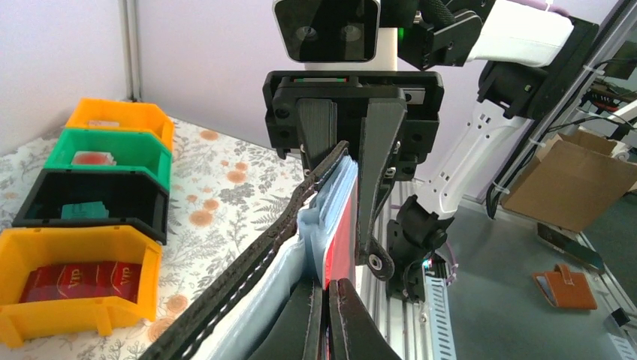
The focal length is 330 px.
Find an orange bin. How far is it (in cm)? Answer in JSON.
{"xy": [34, 247], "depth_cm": 42.1}
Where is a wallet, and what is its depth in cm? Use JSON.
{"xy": [563, 285], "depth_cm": 66.0}
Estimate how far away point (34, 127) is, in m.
0.64
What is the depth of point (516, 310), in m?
0.62
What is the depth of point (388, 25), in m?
0.15
